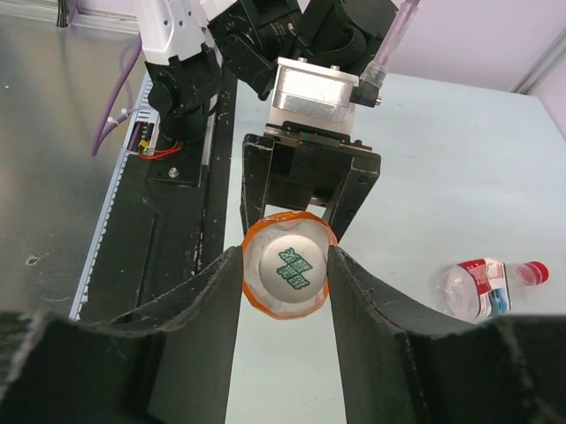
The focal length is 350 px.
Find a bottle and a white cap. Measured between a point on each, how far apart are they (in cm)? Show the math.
Bottle: at (480, 287), depth ≈ 43.9 cm
White cap: at (294, 261), depth ≈ 15.0 cm
Difference across the image ≈ 25.6 cm
Depth difference = 43.9 − 15.0 = 28.9 cm
Straight-line distance = √(difference across the image² + depth difference²) = √(25.6² + 28.9²) = 38.6 cm
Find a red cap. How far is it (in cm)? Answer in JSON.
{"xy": [541, 273], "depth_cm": 48.3}
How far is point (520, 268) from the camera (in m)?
0.50
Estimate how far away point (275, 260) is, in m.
0.15
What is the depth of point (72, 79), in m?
0.58
